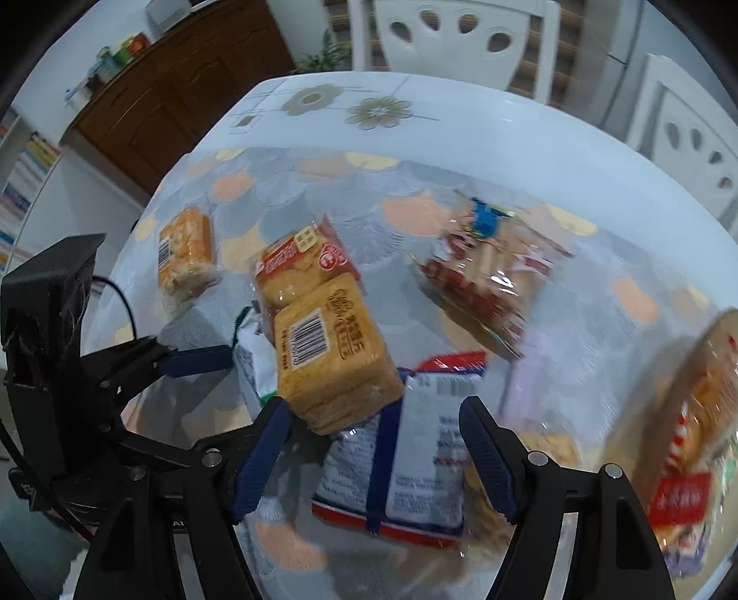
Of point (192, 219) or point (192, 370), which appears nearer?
point (192, 370)

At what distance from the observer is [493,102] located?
0.786ft

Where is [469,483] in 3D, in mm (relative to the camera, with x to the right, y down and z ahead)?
(51, 81, 125)

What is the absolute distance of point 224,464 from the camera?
7.1 cm

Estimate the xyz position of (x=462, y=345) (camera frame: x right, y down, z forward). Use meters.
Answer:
(0.057, 0.012, 0.170)

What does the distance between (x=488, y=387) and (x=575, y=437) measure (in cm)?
7.3

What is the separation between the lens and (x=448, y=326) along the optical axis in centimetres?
17.4

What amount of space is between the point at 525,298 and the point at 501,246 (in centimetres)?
3.3

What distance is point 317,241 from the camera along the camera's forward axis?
174 millimetres

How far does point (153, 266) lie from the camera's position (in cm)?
24.1

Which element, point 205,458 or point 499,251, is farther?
point 499,251

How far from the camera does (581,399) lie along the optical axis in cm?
14.5

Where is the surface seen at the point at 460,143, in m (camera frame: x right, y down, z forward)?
(0.087, -0.177, 0.226)

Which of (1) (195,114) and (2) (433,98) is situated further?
(1) (195,114)

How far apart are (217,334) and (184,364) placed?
1.71 inches

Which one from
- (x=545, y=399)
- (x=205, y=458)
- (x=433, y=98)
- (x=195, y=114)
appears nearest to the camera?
(x=205, y=458)

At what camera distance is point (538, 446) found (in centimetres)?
12.0

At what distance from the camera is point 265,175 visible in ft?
0.78

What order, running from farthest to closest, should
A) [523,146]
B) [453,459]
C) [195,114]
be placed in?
[195,114]
[523,146]
[453,459]

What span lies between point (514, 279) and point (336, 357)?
10.2cm

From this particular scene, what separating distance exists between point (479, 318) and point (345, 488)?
0.12 meters

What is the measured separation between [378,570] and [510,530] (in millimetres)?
95

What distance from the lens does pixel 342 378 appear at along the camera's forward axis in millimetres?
118
